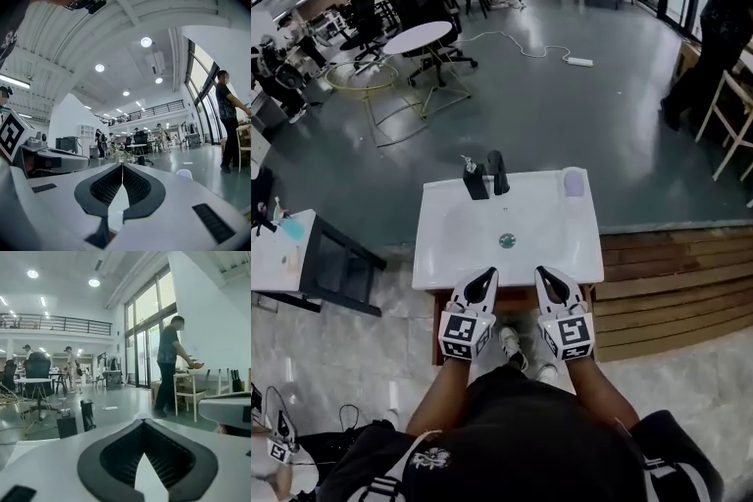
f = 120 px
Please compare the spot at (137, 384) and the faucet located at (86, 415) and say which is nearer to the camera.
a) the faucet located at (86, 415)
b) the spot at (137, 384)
a)
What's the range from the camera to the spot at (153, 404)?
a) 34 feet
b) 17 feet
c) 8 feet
c)
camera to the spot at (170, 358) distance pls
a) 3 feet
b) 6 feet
b)
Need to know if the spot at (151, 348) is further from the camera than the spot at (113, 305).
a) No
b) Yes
a)
